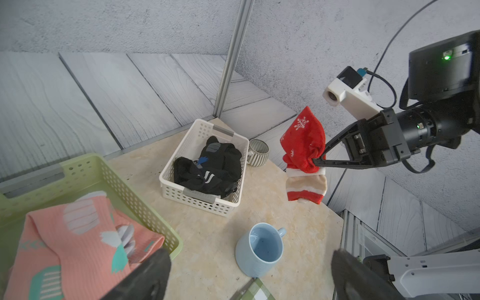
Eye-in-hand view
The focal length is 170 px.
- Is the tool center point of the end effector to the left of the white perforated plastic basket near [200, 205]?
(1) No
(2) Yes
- 1
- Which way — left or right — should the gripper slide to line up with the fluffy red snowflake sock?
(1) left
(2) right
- 2
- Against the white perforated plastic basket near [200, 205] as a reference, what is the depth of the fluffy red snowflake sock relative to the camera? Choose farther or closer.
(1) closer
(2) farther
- 1
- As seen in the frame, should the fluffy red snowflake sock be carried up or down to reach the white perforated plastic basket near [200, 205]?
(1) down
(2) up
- 1
